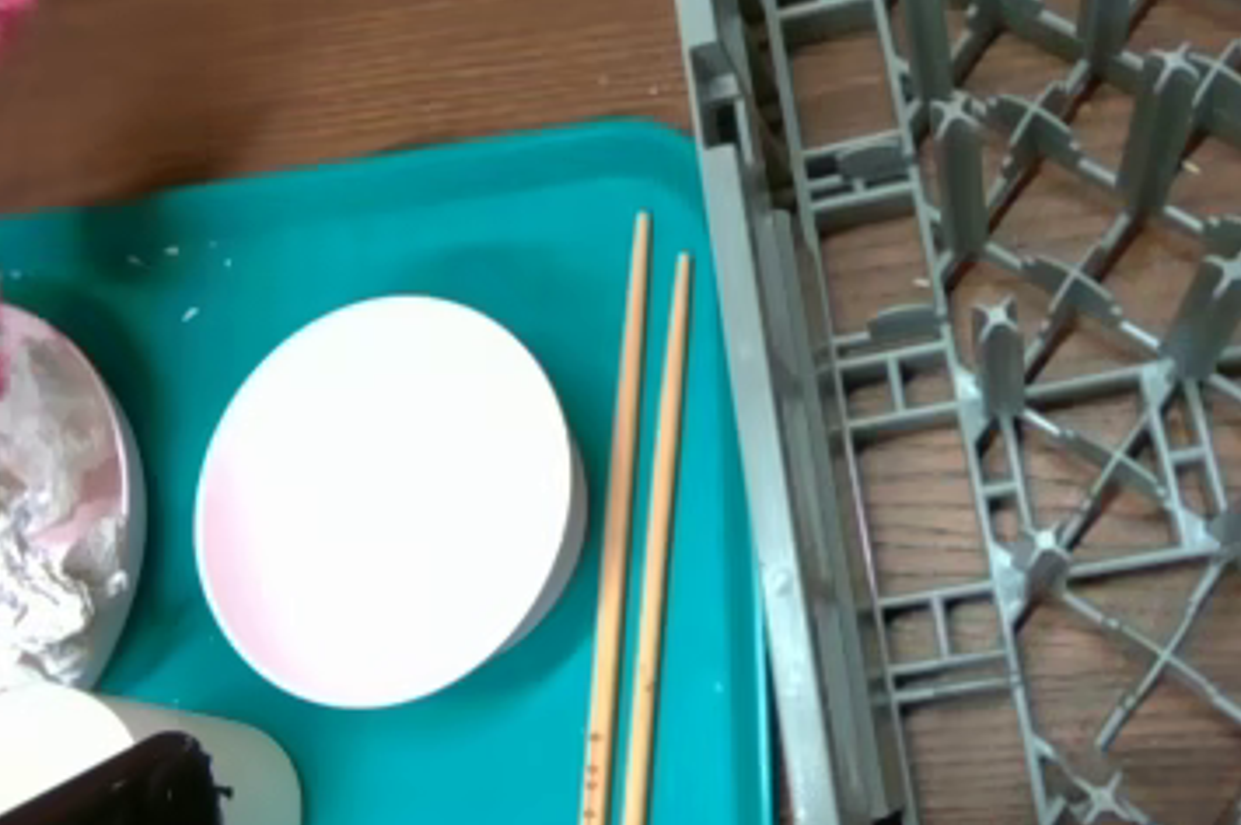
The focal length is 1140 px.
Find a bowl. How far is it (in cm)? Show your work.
Position in the image: (389, 529)
Opposite edges: (199, 563), (571, 439)
Size in the image = sqrt((571 - 199)^2 + (563 - 439)^2) = 392 px
Physical size: about 11.8 cm
Distance = focal length * physical size / size in the image = 1140 * 11.8 / 392 = 34.3 cm
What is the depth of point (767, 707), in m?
0.330
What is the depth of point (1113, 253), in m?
0.346
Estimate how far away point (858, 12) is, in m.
0.379
